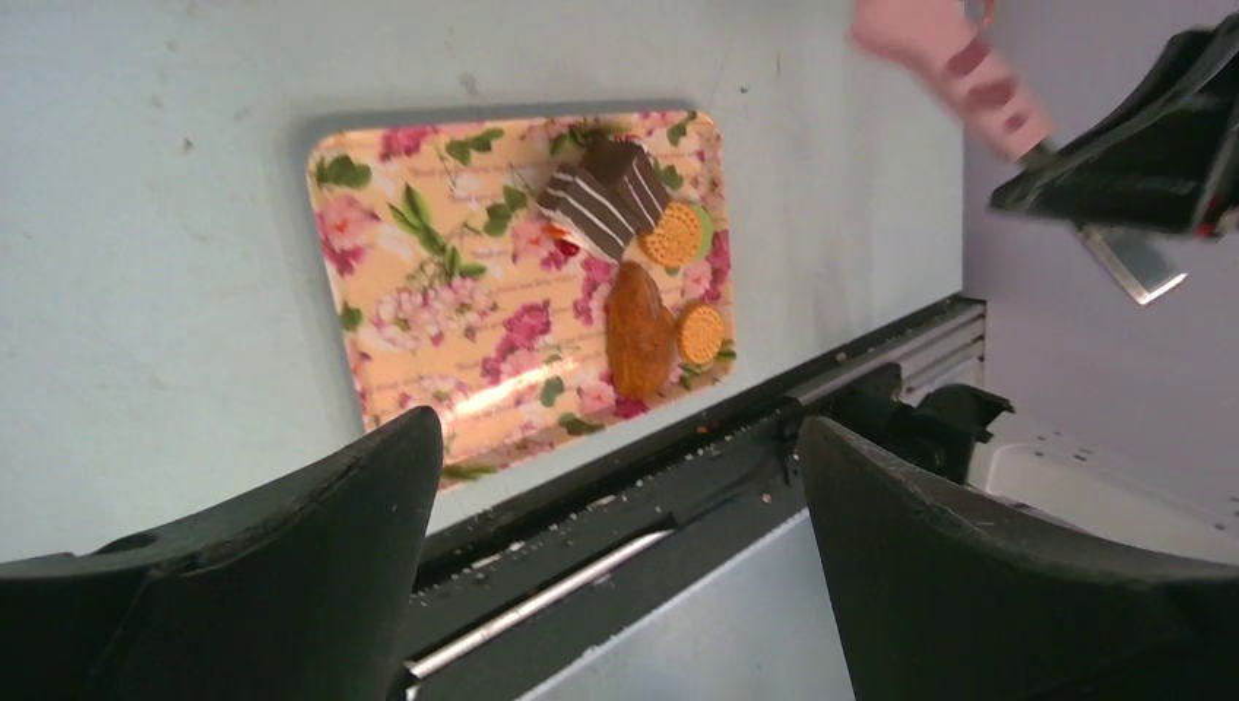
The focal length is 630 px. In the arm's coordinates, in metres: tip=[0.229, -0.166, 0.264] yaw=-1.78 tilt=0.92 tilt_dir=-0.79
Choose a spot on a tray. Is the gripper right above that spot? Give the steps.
Tray: pixel (466, 300)
Spot straight below the gripper: (356, 327)
Gap right in the image ≈ 0.066 m
Gap up in the image ≈ 0.013 m
Image right, in the arm's axes = (cos(yaw), sin(yaw)) = (cos(-1.78), sin(-1.78)) = (-0.208, -0.978)
Image up, in the arm's axes = (-sin(yaw), cos(yaw)) = (0.978, -0.208)
Move = gap right × image right + gap up × image up = 0.066 × (-0.208, -0.978) + 0.013 × (0.978, -0.208) = (-0.001, -0.067) m
Goal = tip + move = (0.229, -0.166) + (-0.001, -0.067) = (0.228, -0.233) m
Distance to move = √((-0.001)² + (-0.067)²) = 0.067 m
Lined up (within 0.02 m)? 0.067 ≥ 0.02, so no
